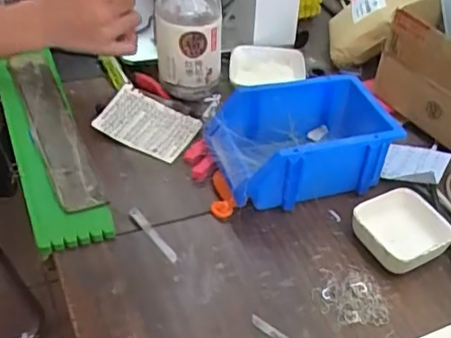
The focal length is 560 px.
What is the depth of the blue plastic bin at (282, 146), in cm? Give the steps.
Edges: (214, 158), (405, 131)
True span: about 21.3 cm
Span in pixels = sqrt((405 - 214)^2 + (158 - 131)^2) = 193 px
Depth = focal length * true span / span in pixels = 560 * 21.3 / 193 = 61.8 cm
